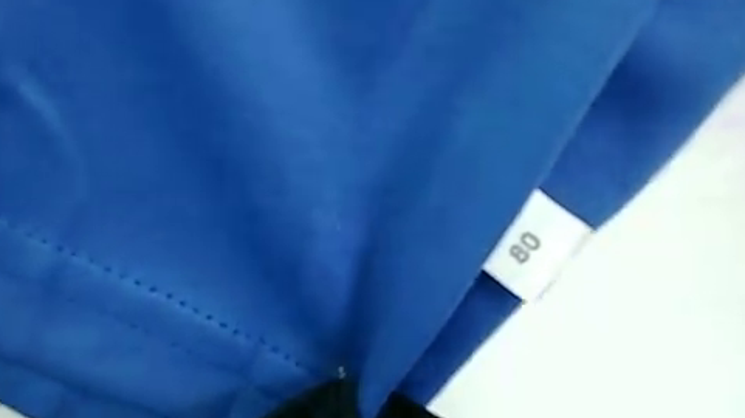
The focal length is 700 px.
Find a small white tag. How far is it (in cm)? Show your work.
Position in the image: (544, 236)
Opposite edges: (505, 287), (564, 209)
Span in pixels = sqrt((564 - 505)**2 + (287 - 209)**2) = 98 px
Actual span ~ 1.7 cm
Depth = focal length * actual span / span in pixels = 700 * 1.7 / 98 = 12.1 cm
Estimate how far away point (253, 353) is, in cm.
12.9
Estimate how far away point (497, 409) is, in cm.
14.2
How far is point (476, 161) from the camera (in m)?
0.111
